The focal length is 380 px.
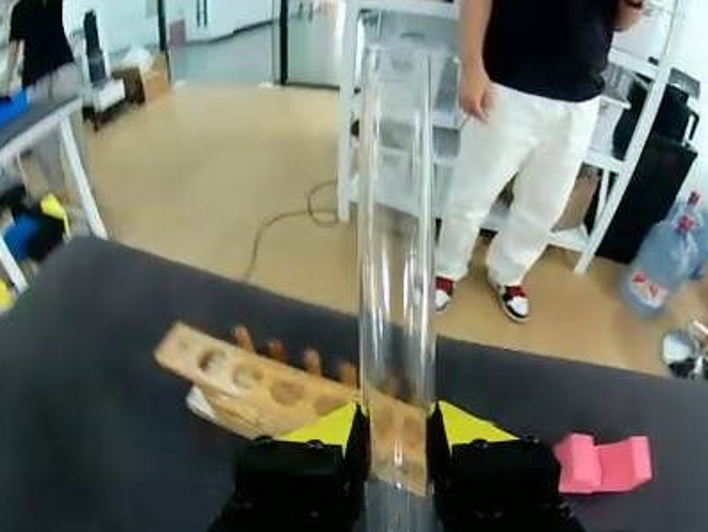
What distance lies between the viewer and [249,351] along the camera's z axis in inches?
11.05

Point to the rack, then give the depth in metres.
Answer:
(248, 378), 0.242 metres

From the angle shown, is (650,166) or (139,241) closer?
(650,166)

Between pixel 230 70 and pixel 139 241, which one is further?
pixel 230 70

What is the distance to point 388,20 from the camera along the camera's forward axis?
1496 mm

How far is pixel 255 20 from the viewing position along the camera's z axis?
3121 mm

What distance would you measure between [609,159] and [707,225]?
0.836 m

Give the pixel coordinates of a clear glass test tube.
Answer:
(392, 303)

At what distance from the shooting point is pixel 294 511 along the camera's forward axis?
0.216ft

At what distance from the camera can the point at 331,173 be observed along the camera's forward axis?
2080mm

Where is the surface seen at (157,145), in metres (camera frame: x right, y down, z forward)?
(-1.486, -0.882, 2.424)

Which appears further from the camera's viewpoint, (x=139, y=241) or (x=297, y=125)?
(x=297, y=125)

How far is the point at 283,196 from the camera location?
6.308ft

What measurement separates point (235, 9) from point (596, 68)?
3728 millimetres

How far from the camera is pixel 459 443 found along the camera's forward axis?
78mm

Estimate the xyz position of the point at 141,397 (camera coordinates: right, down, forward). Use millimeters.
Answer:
(-209, 123, 305)

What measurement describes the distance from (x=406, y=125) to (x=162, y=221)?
6.539 feet

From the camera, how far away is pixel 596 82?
0.738 metres

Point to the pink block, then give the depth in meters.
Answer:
(607,458), 0.237 meters

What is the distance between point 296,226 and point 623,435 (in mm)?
1613
